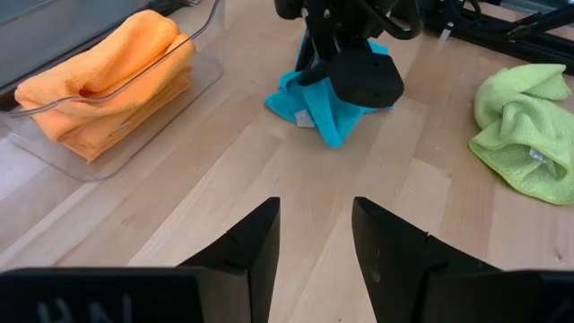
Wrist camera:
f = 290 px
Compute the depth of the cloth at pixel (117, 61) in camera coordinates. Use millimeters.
274 mm.

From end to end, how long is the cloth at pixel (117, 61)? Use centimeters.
16.2 cm.

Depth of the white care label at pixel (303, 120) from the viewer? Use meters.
0.348 m.

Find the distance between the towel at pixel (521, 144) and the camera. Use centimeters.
31.5 cm.

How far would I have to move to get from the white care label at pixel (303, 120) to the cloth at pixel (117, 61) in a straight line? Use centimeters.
20.1 cm.

